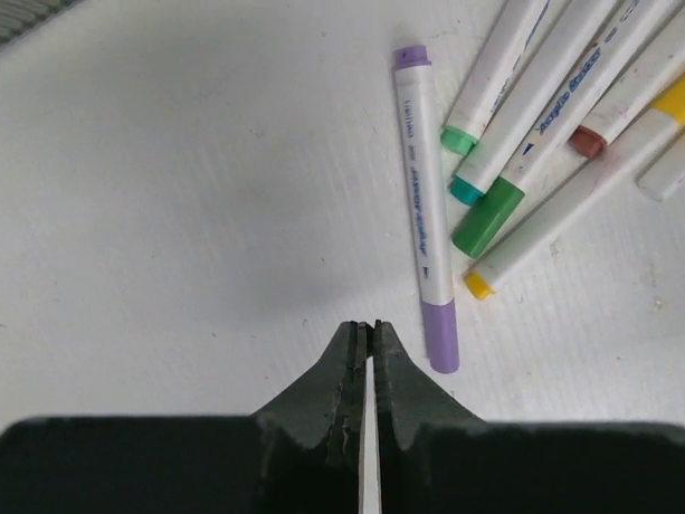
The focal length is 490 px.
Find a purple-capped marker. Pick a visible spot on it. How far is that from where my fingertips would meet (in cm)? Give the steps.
Where the fingertips would meet: pixel (371, 333), depth ≈ 14.9 cm
Purple-capped marker: pixel (424, 213), depth ≈ 18.2 cm
Ahead = object depth − fingertip depth = 18.2 − 14.9 = 3.3 cm
Right of the fingertips ≈ 1.9 cm
Down from the fingertips ≈ -4.0 cm
Straight-line distance = √(ahead² + right² + down²) = √(3.3² + 1.9² + (-4.0)²) = 5.5 cm
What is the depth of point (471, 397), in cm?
21.0
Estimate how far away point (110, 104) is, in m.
0.173
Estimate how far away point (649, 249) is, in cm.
19.2
